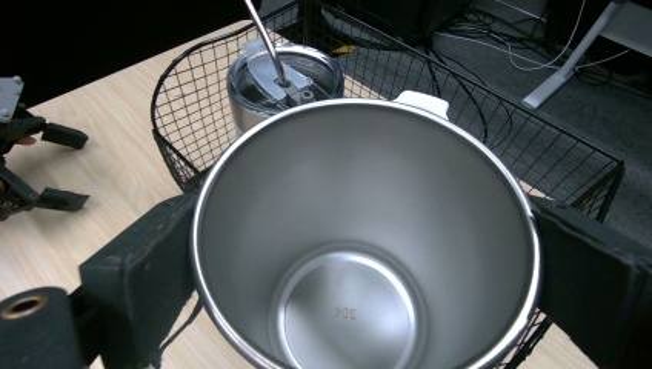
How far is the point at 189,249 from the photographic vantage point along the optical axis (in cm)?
7.9

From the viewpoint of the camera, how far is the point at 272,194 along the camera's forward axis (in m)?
0.106

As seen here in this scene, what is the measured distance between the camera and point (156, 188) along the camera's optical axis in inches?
15.32

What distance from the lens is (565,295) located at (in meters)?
0.074

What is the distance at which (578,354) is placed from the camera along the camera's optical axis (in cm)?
31.4

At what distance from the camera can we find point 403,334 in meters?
0.109

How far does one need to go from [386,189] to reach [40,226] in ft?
1.311

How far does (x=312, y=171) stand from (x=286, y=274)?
3.9 cm

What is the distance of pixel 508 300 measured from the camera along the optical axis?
0.267 feet

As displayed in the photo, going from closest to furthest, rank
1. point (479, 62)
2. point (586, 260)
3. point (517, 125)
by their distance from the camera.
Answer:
point (586, 260) < point (517, 125) < point (479, 62)

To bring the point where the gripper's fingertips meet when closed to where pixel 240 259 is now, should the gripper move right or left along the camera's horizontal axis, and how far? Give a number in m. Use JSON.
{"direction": "left", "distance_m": 0.034}

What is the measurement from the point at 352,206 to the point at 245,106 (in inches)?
5.31

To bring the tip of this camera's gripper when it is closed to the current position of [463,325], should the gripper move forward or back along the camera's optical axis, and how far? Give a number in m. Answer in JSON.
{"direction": "back", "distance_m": 0.020}

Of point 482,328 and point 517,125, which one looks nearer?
point 482,328

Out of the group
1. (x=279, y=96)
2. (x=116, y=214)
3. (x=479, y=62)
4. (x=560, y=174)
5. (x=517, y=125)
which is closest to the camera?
(x=279, y=96)

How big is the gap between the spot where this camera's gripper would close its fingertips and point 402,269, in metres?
0.032

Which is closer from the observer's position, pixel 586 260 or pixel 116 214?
pixel 586 260

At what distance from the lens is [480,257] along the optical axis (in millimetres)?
95

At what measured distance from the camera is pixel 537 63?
1820 mm

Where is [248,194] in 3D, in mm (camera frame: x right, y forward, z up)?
(-23, 99, -3)

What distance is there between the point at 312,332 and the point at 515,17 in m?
2.545

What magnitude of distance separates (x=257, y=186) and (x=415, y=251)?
5.9cm

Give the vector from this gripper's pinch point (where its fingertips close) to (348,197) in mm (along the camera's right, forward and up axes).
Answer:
(-1, 8, 2)

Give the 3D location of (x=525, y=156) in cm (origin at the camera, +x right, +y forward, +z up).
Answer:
(83.8, 139.5, 11.8)

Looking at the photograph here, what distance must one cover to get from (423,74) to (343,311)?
67.92 inches

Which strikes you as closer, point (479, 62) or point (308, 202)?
point (308, 202)

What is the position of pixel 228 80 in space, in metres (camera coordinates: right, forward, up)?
(-0.070, 0.239, 0.074)
